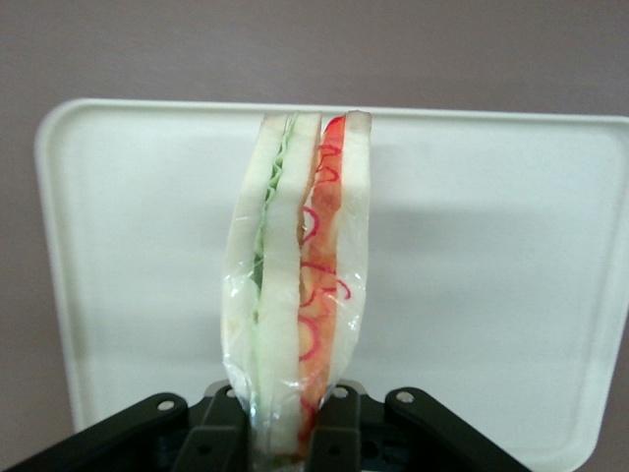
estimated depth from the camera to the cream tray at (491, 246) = 25.5 cm
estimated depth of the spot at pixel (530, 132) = 23.9 cm
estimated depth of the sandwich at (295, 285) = 11.3 cm
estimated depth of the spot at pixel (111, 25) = 21.4 cm
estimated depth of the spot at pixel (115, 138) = 22.7 cm
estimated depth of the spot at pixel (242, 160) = 23.4 cm
